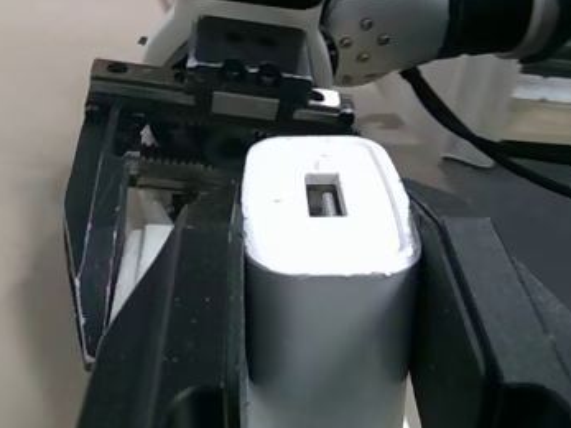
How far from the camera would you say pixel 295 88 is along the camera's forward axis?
0.604 ft

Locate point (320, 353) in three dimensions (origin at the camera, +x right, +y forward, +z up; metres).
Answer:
(0.004, 0.083, -0.017)

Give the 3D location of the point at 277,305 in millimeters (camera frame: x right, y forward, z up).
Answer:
(-1, 80, -11)

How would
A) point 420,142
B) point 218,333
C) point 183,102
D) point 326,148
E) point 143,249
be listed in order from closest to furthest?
point 218,333 < point 326,148 < point 143,249 < point 183,102 < point 420,142

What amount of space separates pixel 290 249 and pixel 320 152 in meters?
0.025

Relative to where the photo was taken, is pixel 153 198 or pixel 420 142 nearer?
pixel 153 198

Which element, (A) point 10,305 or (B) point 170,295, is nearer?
(B) point 170,295

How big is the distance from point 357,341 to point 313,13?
130 mm

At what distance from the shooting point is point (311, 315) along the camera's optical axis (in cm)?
8.0

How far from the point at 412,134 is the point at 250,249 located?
24.6cm

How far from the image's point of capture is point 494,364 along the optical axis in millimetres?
64

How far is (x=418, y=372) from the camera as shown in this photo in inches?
3.30

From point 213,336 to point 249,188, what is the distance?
3.2 cm

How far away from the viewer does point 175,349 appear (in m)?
0.064

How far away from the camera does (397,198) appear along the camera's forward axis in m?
0.089

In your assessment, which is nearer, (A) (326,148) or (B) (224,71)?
(A) (326,148)

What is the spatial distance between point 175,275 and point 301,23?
136 millimetres

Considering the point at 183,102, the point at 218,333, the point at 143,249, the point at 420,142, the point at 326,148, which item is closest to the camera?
the point at 218,333

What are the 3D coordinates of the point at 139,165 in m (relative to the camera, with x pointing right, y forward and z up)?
(-0.045, 0.197, 0.015)

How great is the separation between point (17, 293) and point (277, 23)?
0.106 metres

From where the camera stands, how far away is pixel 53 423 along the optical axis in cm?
14.4

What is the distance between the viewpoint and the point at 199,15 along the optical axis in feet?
0.611

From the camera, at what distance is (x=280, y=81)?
0.181m
